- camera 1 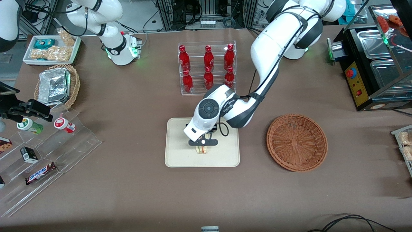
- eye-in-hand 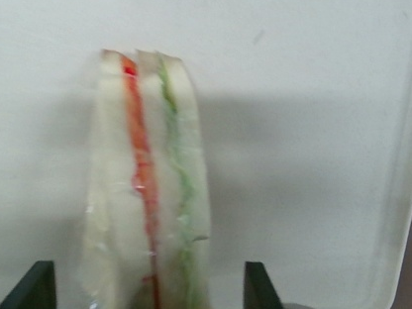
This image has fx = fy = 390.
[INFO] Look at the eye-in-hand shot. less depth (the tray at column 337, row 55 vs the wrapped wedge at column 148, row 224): the wrapped wedge
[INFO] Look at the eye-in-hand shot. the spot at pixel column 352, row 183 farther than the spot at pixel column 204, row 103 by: 4 cm
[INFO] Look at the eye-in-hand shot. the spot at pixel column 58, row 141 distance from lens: 22 cm
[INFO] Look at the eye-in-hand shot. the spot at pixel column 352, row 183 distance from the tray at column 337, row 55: 9 cm
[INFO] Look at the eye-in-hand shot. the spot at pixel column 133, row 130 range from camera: 18 cm
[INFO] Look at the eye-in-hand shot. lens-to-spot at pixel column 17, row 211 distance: 23 cm
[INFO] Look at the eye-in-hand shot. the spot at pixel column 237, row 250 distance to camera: 26 cm
